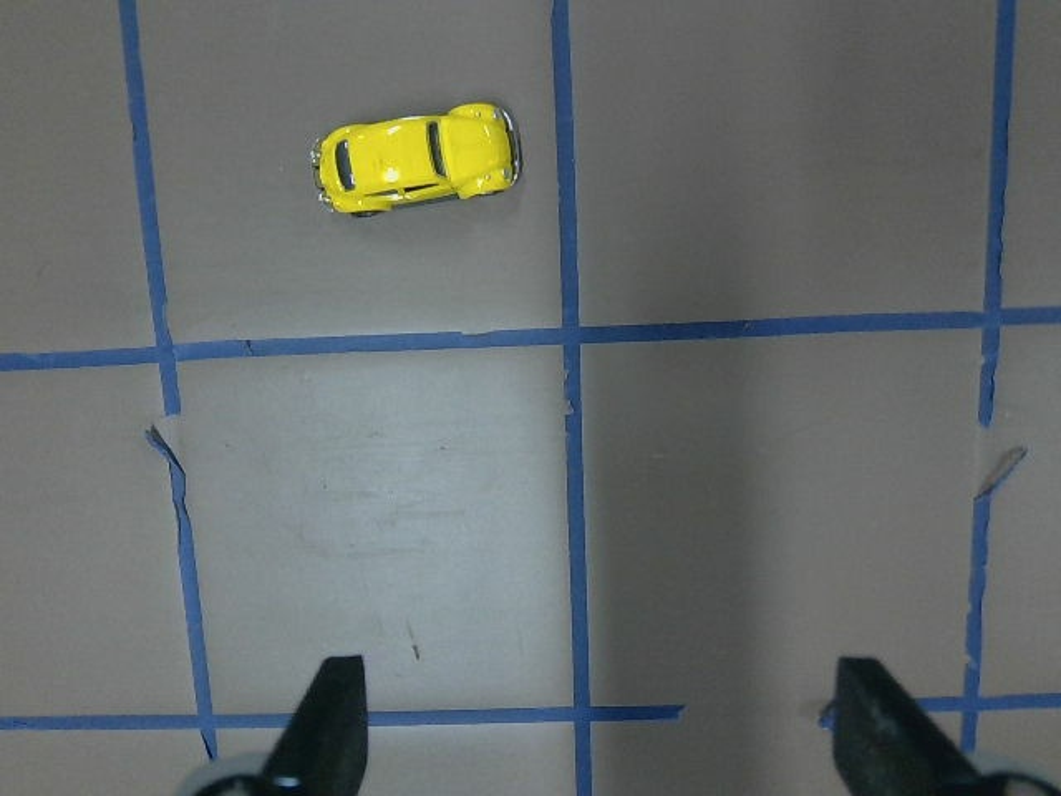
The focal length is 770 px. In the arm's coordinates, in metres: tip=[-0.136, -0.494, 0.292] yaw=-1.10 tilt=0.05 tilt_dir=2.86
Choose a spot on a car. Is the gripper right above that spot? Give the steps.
Car: pixel (377, 166)
Spot straight below the gripper: (573, 427)
Gap right in the image ≈ -0.104 m
Gap up in the image ≈ 0.145 m
Image right, in the arm's axes = (cos(yaw), sin(yaw)) = (cos(-1.10), sin(-1.10)) = (0.454, -0.891)
Image up, in the arm's axes = (-sin(yaw), cos(yaw)) = (0.891, 0.454)
Move = gap right * image right + gap up * image up = -0.104 * (0.454, -0.891) + 0.145 * (0.891, 0.454) = (0.082, 0.158) m
Target = tip + move = (-0.136, -0.494) + (0.082, 0.158) = (-0.054, -0.336) m
Distance to move = sqrt(0.082^2 + 0.158^2) = 0.178 m
Lined up (within 0.02 m)? 0.178 >= 0.02, so no
